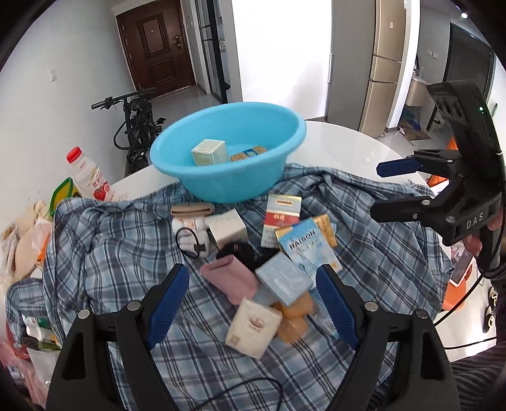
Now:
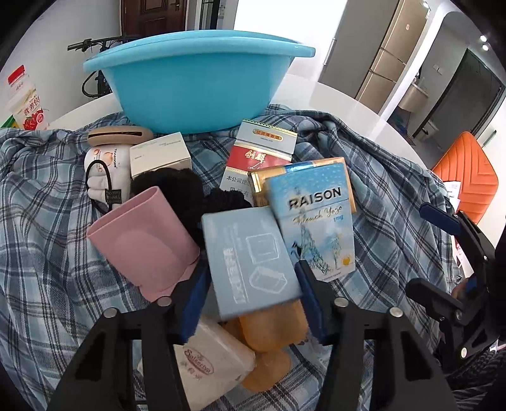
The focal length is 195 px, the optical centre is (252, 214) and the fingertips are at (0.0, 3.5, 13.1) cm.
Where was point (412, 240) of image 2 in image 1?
[397, 246]
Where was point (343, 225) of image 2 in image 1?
[323, 247]
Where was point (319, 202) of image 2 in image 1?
[305, 241]
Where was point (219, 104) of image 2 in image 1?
[253, 186]
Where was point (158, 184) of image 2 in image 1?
[233, 253]
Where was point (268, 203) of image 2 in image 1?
[281, 248]
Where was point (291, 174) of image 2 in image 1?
[292, 231]
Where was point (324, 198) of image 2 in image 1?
[306, 238]
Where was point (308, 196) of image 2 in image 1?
[298, 240]
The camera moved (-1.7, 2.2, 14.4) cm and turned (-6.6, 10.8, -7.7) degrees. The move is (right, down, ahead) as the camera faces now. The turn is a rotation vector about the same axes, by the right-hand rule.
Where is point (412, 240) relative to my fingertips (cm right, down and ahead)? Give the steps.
In image 1: (397, 246)
Lens distortion: too large to triangulate
Depth by eye ≈ 20.7 cm
Right of the camera ≈ 22.9 cm
Down from the camera ≈ 3.8 cm
From the fingertips = (right, down, depth) - fingertips = (22.9, 3.8, 20.7) - (0.0, 3.5, 13.1) = (22.9, 0.3, 7.6) cm
Between the fingers? no
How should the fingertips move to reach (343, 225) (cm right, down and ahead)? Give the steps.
In image 1: (323, 247)
Lens distortion: small
Corrected for the turn = (323, 247) rotated by (6.6, -10.8, 7.7) degrees = (280, 230)
Shift in x = 280 - 343 = -63 px
Pixels from centre = 280 - 252 = 28 px
Depth = (focal length · move right - pixels from centre · move ahead) / shift = (195 · (-1.7) - 28 · 14.4) / (-63) = (-331.5 - 403.2) / (-63) = -734.7 / (-63) = 11.7 cm
Right of the camera ≈ 6.0 cm
Down from the camera ≈ 0.8 cm
From the fingertips = (right, down, depth) - fingertips = (6.0, 0.8, 11.7) - (0.0, 3.5, 13.1) = (6.0, -2.7, -1.4) cm
Between the fingers? no
